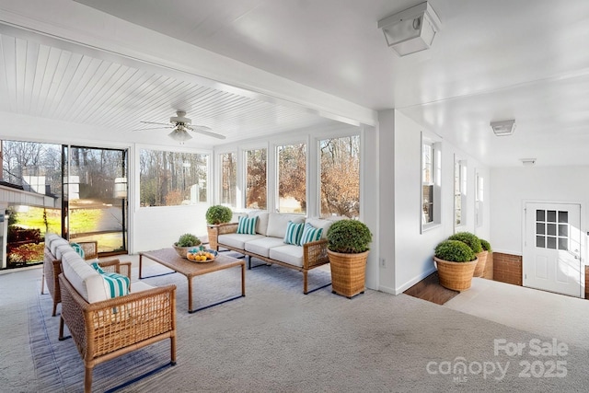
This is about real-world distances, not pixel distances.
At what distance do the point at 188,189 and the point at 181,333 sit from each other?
4.84 meters

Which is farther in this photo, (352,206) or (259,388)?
(352,206)

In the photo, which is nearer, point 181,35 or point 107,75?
point 181,35

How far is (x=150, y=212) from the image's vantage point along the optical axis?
6.42 m

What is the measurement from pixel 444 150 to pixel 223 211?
448 cm

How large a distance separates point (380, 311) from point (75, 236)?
5.52m

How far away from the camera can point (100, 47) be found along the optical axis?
174 cm

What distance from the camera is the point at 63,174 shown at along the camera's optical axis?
213 inches

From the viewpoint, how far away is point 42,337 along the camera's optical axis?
8.94ft

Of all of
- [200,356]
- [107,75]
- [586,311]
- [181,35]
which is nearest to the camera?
[181,35]

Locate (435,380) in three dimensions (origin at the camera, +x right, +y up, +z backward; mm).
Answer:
(1015, -1323, -2154)

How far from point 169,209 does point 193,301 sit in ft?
12.0

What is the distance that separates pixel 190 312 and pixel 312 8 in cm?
303

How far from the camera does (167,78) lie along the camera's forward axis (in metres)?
2.94

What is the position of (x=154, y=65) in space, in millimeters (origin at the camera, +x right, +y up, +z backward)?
(-933, 869, -1993)

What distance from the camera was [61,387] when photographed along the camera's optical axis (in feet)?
6.77

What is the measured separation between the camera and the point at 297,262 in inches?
155

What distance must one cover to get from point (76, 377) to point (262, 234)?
359 centimetres

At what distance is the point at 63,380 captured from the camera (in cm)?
213

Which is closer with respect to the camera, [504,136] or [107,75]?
[107,75]

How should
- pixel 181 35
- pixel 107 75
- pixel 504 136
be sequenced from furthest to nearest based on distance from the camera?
pixel 504 136 → pixel 107 75 → pixel 181 35

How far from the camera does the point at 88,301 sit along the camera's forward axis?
79.6 inches

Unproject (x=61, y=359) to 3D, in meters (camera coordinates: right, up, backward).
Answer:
(-1.86, -1.30, -2.39)
